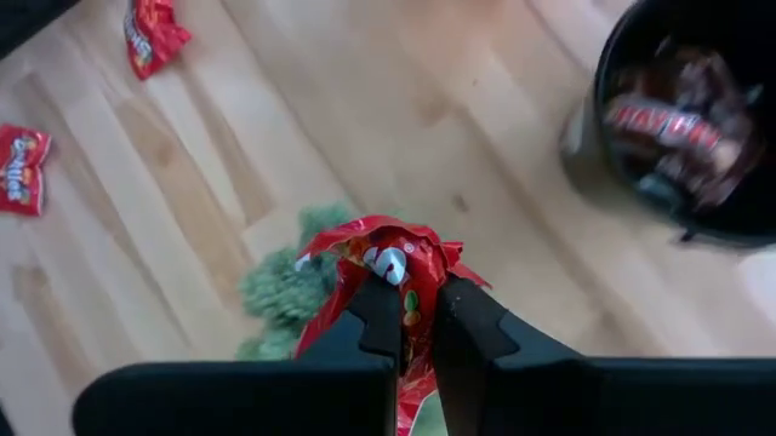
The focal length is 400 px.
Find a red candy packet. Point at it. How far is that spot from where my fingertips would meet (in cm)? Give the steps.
Where the fingertips would meet: pixel (424, 283), depth ≈ 10.9 cm
Red candy packet: pixel (158, 38), depth ≈ 34.2 cm
Forward = object depth - fingertip depth = 34.2 - 10.9 = 23.3 cm
Right of the fingertips ≈ -20.9 cm
Down from the fingertips ≈ -17.4 cm
Total distance = sqrt(forward^2 + right^2 + down^2) = sqrt(23.3^2 + (-20.9)^2 + (-17.4)^2) = 35.8 cm
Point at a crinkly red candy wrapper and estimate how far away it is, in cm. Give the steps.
Location: (26, 144)
Edge pixels: (25, 128), (25, 214)
Apparent size = 214 - 128 = 86 px
Real size ≈ 8.0 cm
Depth = focal length * real size / apparent size = 400 * 8.0 / 86 = 37.2 cm
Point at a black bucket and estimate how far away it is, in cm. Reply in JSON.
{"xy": [725, 26], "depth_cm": 23.3}
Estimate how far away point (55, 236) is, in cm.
36.6
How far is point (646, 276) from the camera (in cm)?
30.1
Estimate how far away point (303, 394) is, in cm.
3.6
